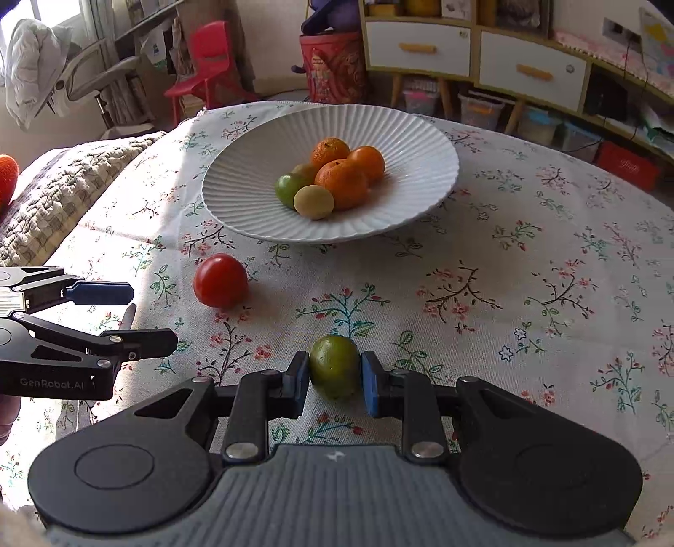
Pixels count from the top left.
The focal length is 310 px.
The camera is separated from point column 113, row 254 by 0.263 m.
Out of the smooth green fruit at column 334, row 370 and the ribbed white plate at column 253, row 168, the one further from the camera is the ribbed white plate.
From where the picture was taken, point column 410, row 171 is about 0.243 m away.
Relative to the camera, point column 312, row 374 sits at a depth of 0.137 m.
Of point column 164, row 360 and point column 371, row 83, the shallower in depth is point column 164, row 360.
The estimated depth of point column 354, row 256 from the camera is 0.220 m.
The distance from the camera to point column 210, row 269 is 0.194 m.
